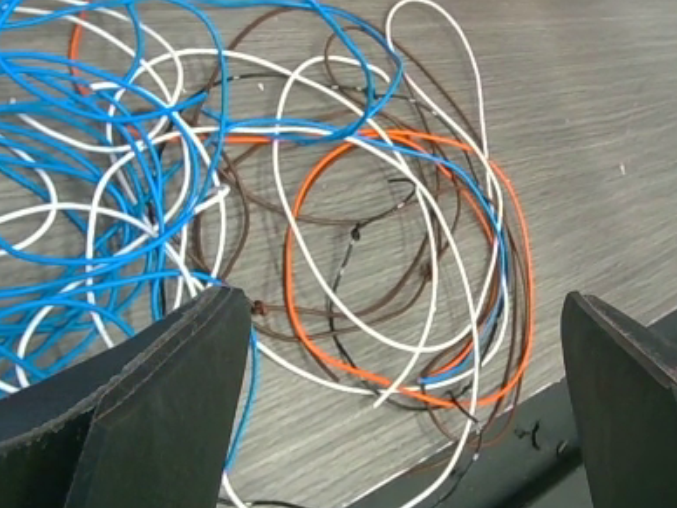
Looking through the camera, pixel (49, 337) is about 22 centimetres away.
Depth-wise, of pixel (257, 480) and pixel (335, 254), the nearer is pixel (257, 480).
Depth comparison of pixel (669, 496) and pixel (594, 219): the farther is pixel (594, 219).
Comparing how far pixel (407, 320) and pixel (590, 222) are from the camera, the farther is pixel (590, 222).
